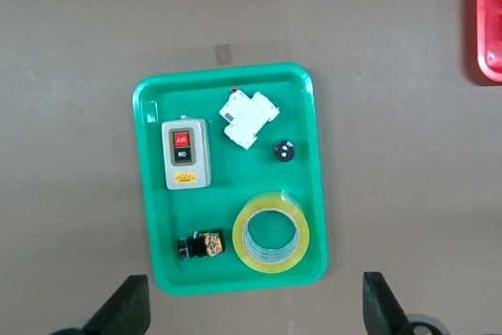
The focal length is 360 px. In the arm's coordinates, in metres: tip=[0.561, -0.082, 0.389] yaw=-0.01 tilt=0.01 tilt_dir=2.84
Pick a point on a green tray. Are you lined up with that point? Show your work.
Green tray: at (147, 196)
Spot straight below the gripper: (276, 162)
Gap right in the image ~ -0.188 m
Gap up in the image ~ -0.041 m
Image right, in the arm's axes = (cos(yaw), sin(yaw)) = (cos(-0.01), sin(-0.01)) = (1.000, -0.010)
Image up, in the arm's axes = (-sin(yaw), cos(yaw)) = (0.010, 1.000)
Move = gap right * image right + gap up * image up = -0.188 * (1.000, -0.010) + (-0.041) * (0.010, 1.000) = (-0.188, -0.039) m
New position = tip + move = (0.561, -0.082) + (-0.188, -0.039) = (0.373, -0.121) m
Distance to move = sqrt((-0.188)**2 + (-0.039)**2) = 0.192 m
Lined up (within 0.02 m)? 0.192 >= 0.02, so no
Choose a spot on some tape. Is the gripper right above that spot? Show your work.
Tape: at (272, 234)
Spot straight below the gripper: (276, 162)
Gap right in the image ~ -0.008 m
Gap up in the image ~ -0.112 m
Image right, in the arm's axes = (cos(yaw), sin(yaw)) = (cos(-0.01), sin(-0.01)) = (1.000, -0.010)
Image up, in the arm's axes = (-sin(yaw), cos(yaw)) = (0.010, 1.000)
Move = gap right * image right + gap up * image up = -0.008 * (1.000, -0.010) + (-0.112) * (0.010, 1.000) = (-0.009, -0.112) m
New position = tip + move = (0.561, -0.082) + (-0.009, -0.112) = (0.552, -0.194) m
Distance to move = sqrt((-0.009)**2 + (-0.112)**2) = 0.112 m
Lined up (within 0.02 m)? 0.112 >= 0.02, so no
